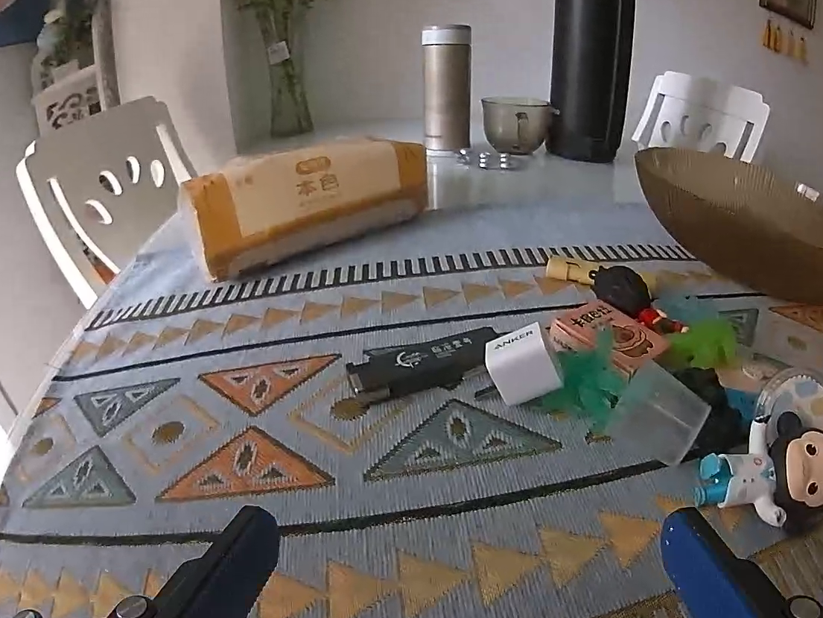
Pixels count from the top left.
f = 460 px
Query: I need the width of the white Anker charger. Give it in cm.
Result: approximately 3.0 centimeters
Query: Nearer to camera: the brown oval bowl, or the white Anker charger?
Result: the white Anker charger
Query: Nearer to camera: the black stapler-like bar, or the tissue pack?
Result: the black stapler-like bar
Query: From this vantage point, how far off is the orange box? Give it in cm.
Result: approximately 23.2 centimeters
